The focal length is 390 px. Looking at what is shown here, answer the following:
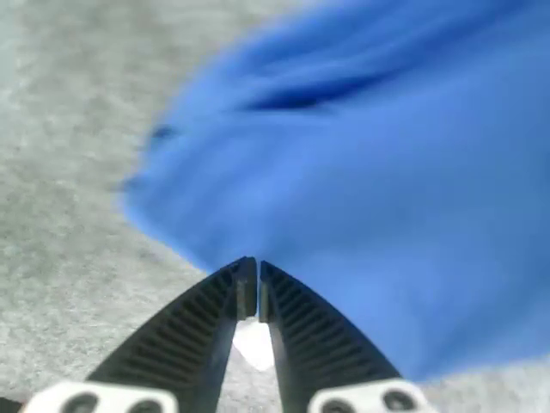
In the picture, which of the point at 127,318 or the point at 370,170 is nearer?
the point at 370,170

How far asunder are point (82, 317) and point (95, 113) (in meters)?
0.117

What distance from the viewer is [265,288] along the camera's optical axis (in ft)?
0.396

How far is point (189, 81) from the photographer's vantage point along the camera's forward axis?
5.28 inches

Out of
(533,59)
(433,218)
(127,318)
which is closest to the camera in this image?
(533,59)

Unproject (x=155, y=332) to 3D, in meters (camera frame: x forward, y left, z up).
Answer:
(0.093, 0.027, -0.031)

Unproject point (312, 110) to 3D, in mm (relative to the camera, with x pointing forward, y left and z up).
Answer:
(134, -14, 32)

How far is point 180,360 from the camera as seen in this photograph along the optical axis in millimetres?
85

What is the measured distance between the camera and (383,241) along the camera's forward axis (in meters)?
0.156

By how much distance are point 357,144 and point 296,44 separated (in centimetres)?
4.0

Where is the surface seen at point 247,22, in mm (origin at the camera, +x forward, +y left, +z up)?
(123, 7, 57)

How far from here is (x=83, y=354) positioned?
0.222m

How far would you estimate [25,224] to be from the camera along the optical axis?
173mm

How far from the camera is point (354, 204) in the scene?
14.9cm

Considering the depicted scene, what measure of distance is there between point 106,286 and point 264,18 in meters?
0.144

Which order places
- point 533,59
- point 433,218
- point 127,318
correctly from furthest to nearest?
point 127,318
point 433,218
point 533,59

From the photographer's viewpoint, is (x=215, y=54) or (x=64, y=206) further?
(x=64, y=206)

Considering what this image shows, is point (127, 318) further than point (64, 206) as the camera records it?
Yes

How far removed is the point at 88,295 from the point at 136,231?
54mm

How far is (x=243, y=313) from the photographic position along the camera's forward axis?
121mm

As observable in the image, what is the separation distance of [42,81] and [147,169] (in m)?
0.046

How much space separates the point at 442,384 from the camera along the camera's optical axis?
0.730 ft
